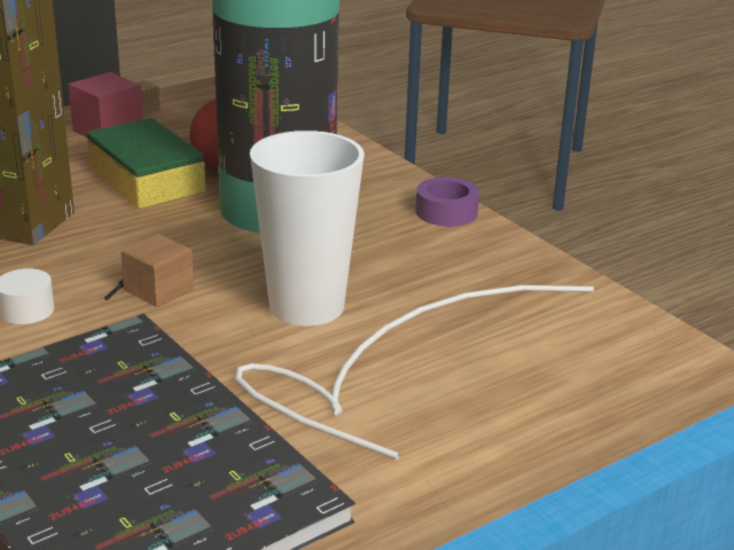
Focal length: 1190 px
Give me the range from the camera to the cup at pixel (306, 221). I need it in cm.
71.3 centimeters
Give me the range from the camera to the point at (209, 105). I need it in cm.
93.2 centimeters
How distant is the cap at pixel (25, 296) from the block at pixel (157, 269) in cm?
8.3 centimeters
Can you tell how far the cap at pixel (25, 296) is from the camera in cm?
74.1 centimeters
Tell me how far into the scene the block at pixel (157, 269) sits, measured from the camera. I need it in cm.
75.8 centimeters
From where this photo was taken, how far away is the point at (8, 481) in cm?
59.6 centimeters
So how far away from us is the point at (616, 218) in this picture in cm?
289.0 centimeters
